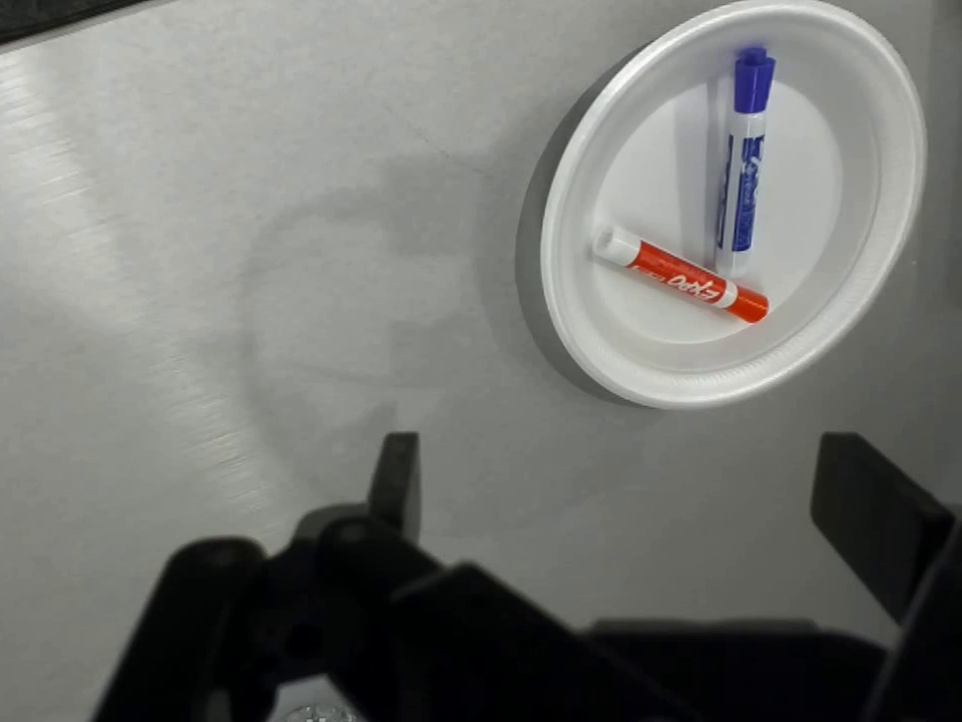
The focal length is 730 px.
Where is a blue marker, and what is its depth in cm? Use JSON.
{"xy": [738, 197], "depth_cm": 39.1}
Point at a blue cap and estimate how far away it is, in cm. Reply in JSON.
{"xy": [756, 66], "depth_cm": 35.1}
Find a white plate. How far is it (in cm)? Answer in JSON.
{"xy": [671, 354], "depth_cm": 44.8}
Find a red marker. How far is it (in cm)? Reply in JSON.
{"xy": [617, 244], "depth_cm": 39.1}
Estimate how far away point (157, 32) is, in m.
0.310
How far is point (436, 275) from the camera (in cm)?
39.2
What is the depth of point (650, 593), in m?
0.554
